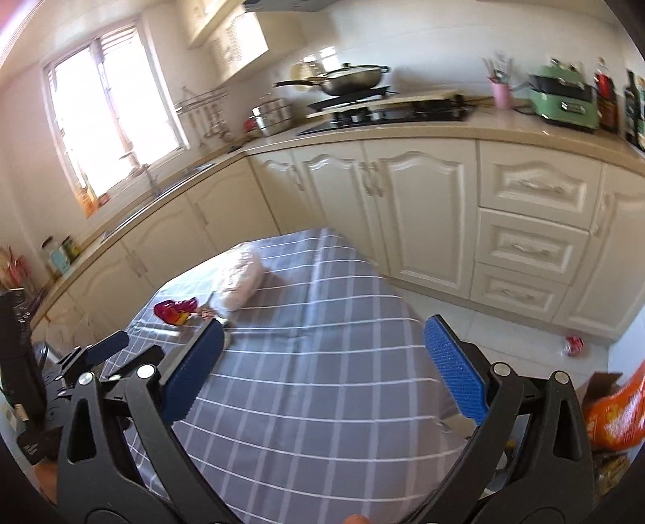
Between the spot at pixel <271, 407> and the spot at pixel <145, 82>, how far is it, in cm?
Approximately 219.3 cm.
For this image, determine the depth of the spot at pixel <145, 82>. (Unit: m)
1.206 m.
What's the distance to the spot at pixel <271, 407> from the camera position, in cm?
Its depth is about 21.4 cm.
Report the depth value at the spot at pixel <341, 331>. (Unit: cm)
Looks like 27.1 cm.
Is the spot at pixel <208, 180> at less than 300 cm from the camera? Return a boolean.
True
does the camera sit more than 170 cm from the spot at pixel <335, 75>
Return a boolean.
False
